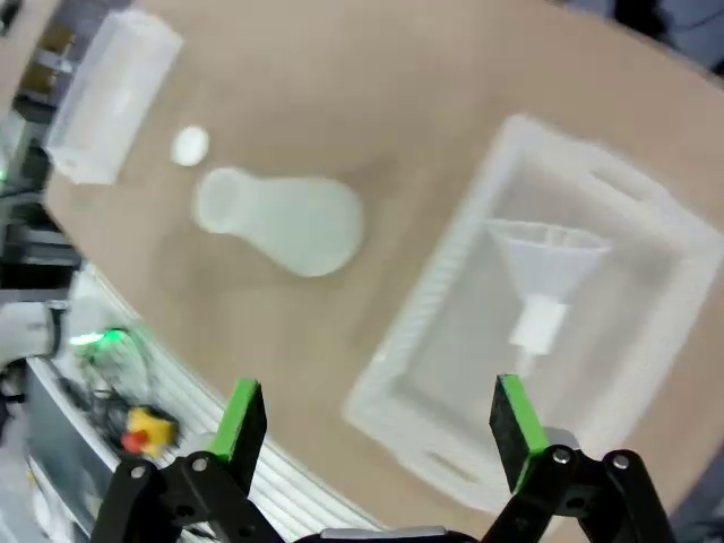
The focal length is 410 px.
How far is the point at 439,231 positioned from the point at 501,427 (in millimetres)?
292

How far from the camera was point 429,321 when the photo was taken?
1.304 feet

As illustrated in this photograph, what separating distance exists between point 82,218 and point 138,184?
185 mm

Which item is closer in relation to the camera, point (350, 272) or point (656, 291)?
point (656, 291)

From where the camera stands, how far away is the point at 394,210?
0.414 meters

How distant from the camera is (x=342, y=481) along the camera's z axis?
424 mm

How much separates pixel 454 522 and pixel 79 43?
12.097 feet

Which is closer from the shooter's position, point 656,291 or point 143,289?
point 656,291

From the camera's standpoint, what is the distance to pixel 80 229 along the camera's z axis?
630 millimetres

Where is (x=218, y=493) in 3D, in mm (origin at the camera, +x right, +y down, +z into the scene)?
(-33, 49, 81)

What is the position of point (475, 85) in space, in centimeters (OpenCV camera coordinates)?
(11.6, -20.0, 38.4)

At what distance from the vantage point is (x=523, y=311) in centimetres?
36.5

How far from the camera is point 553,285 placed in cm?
35.5

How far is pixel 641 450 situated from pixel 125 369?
2.960 feet

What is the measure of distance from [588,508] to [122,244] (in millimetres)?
667

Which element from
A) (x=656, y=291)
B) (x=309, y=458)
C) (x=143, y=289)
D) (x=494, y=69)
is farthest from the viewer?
(x=143, y=289)

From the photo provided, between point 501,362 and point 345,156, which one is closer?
point 501,362

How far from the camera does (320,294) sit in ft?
1.445

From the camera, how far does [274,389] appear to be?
45.8 cm

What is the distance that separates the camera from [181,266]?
0.518 m

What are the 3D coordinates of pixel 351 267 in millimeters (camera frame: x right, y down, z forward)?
(-13, -11, 429)

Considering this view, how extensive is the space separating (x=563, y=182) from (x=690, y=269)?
0.148 meters

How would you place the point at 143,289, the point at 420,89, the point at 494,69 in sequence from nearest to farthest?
1. the point at 494,69
2. the point at 420,89
3. the point at 143,289
